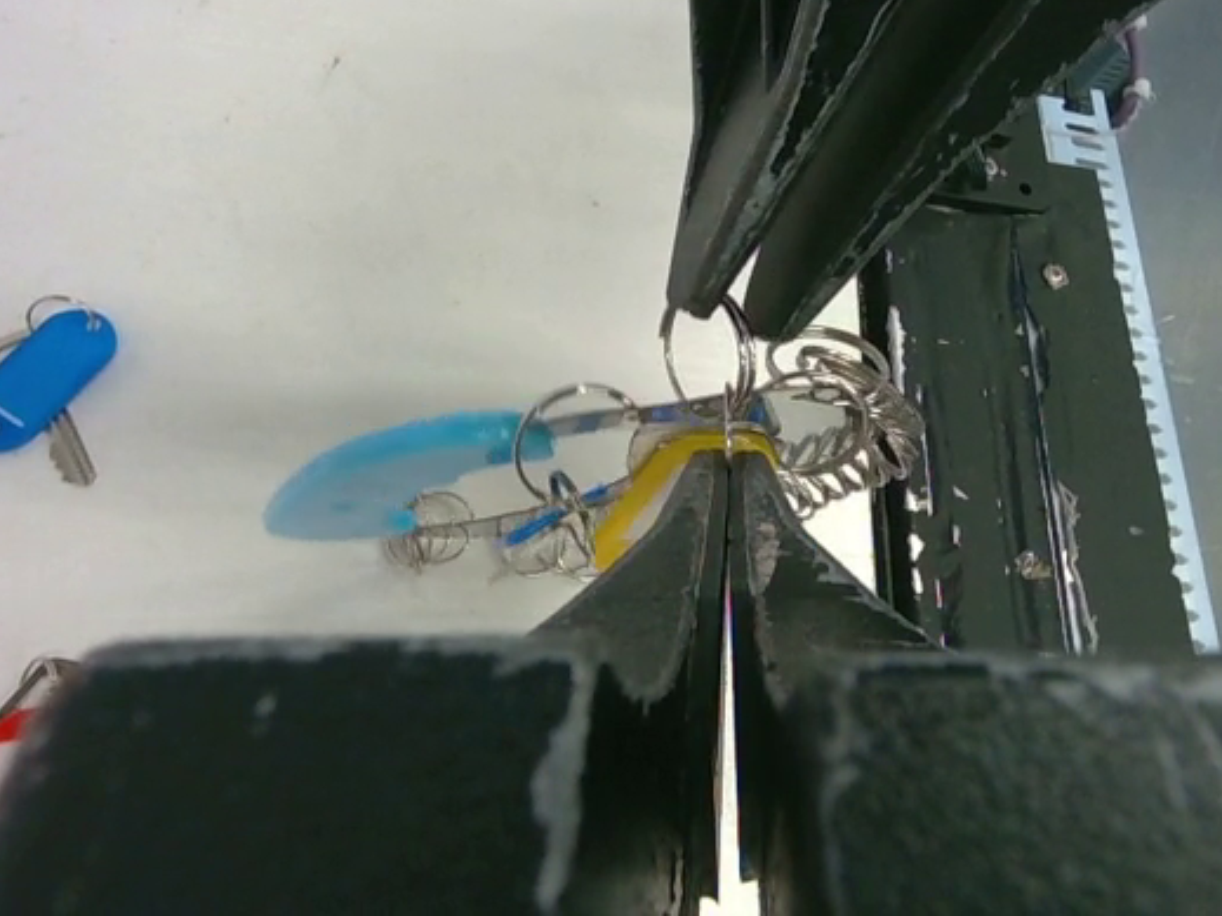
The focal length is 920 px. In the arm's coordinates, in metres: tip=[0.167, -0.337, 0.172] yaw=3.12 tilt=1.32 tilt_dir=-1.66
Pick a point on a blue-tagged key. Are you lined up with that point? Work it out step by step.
Blue-tagged key: pixel (36, 387)
Spot straight below the gripper: (608, 616)
Error right in the image ≈ -0.169 m
Error up in the image ≈ 0.056 m
Image right, in the arm's axes = (cos(yaw), sin(yaw)) = (cos(3.12), sin(3.12)) = (-1.000, 0.022)
Image up, in the arm's axes = (-sin(yaw), cos(yaw)) = (-0.022, -1.000)
Move = error right × image right + error up × image up = -0.169 × (-1.000, 0.022) + 0.056 × (-0.022, -1.000) = (0.168, -0.060) m
Target = tip + move = (0.167, -0.337) + (0.168, -0.060) = (0.335, -0.397) m
Length of the move = √(0.168² + (-0.060)²) = 0.178 m
Lined up (within 0.02 m)? 0.178 ≥ 0.02, so no
